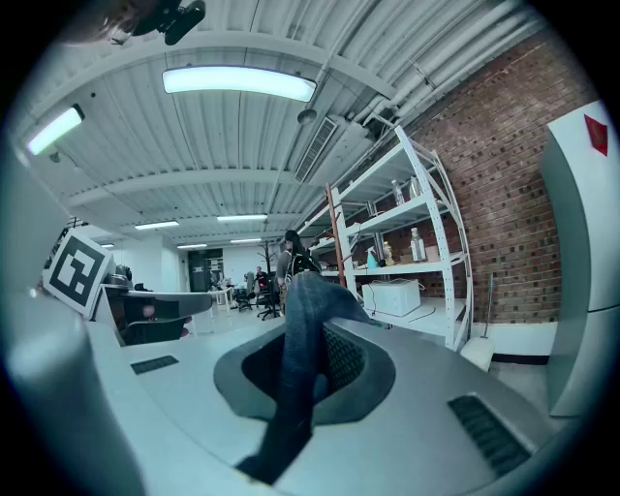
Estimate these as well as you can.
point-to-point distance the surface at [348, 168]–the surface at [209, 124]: 2.02 m.
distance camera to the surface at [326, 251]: 3.03 m.
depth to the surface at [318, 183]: 2.51 m.
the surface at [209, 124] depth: 1.25 m.
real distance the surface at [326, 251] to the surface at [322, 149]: 1.91 m.
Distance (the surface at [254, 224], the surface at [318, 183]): 2.99 m.
